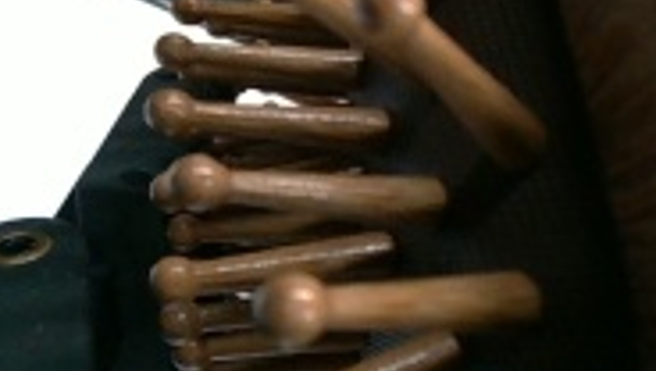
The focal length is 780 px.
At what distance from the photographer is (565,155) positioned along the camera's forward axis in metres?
0.062

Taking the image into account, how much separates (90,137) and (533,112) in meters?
0.315

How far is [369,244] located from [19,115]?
0.956 ft

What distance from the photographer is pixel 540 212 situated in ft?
0.210

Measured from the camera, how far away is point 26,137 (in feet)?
1.086

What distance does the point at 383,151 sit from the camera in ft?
0.273

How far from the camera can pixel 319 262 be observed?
0.077m

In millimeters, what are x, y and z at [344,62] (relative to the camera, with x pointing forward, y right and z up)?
(87, 2, 14)

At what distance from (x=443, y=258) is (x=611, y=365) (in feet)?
0.064

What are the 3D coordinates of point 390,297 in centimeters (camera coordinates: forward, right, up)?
(6.4, 0.5, -0.9)

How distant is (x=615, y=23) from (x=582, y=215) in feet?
0.051

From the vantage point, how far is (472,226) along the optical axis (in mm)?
71

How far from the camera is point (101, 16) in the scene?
0.413m

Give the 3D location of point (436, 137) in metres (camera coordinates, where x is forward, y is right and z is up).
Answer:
(0.075, 0.011, 0.005)

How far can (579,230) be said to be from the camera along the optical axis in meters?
0.061

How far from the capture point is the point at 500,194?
0.068 metres
